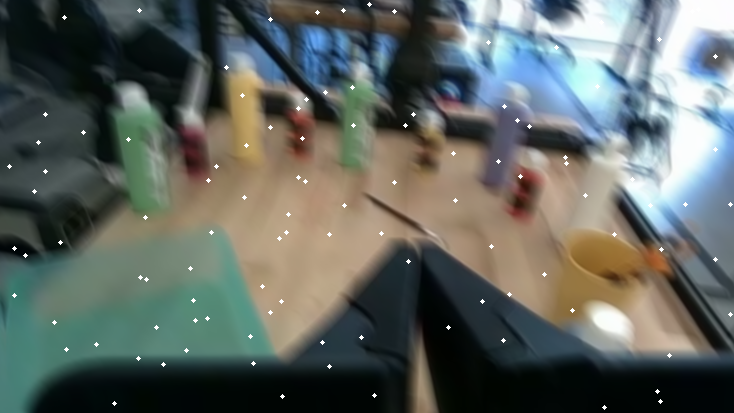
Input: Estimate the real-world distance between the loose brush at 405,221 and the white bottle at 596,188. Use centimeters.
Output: 24.9 cm or so.
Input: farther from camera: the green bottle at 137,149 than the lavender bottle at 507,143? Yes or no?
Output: No.
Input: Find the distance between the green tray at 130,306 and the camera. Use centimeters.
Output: 47.5 cm or so.
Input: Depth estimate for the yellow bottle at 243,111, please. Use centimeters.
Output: Its depth is about 68.8 cm.
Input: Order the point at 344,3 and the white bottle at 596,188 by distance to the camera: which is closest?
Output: The white bottle at 596,188, I think.
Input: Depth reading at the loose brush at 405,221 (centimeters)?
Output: Estimated at 64.3 cm.
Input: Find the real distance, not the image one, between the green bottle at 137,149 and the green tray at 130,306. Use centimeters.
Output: That's roughly 19.1 cm.
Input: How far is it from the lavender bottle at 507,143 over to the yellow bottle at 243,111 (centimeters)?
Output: Roughly 40.1 cm in a straight line.
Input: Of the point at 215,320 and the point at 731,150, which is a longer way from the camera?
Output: That would be the point at 731,150.
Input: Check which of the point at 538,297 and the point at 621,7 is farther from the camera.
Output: The point at 621,7 sits farther back.
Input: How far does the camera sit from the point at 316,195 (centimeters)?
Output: About 67.8 cm.
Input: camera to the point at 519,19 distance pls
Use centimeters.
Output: Approximately 422.0 cm.
